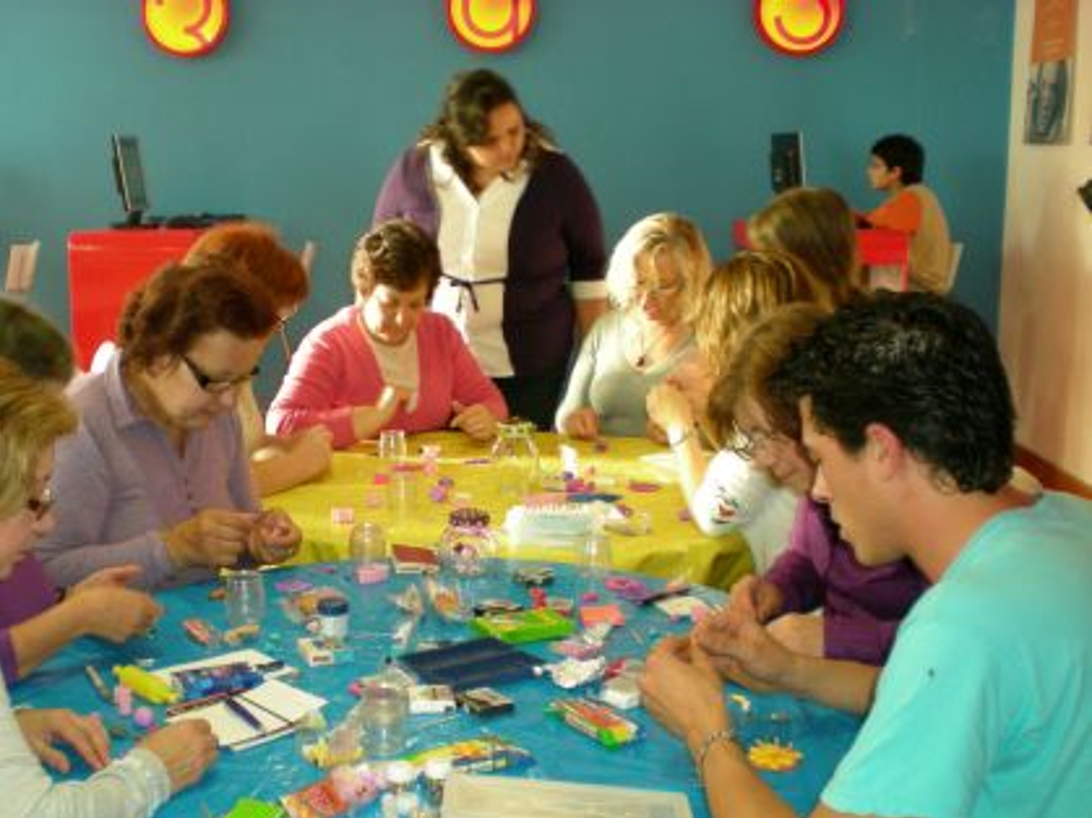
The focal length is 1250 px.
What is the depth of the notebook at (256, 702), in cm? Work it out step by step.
Opposite edges: (157, 670), (326, 703)
True size across the view ≈ 25.7 cm
Apparent size = √((326 - 157)² + (703 - 670)²) = 172 px
Distance = focal length × true size / apparent size = 1250 × 25.7 / 172 = 186.8 cm
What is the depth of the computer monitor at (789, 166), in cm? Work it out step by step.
Opposite edges: (783, 131), (789, 190)
True size across the view ≈ 30.8 cm
Apparent size = √((789 - 783)² + (190 - 131)²) = 59 px
Distance = focal length × true size / apparent size = 1250 × 30.8 / 59 = 652.5 cm
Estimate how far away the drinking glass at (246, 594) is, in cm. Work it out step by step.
Opposite edges: (244, 568), (244, 627)
True size across the view ≈ 11.0 cm
Apparent size = 627 - 568 = 59 px
Distance = focal length × true size / apparent size = 1250 × 11.0 / 59 = 233.1 cm
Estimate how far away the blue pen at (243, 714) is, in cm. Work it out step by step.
Opposite edges: (228, 694), (261, 731)
True size across the view ≈ 7.4 cm
Apparent size = √((261 - 228)² + (731 - 694)²) = 50 px
Distance = focal length × true size / apparent size = 1250 × 7.4 / 50 = 185.0 cm
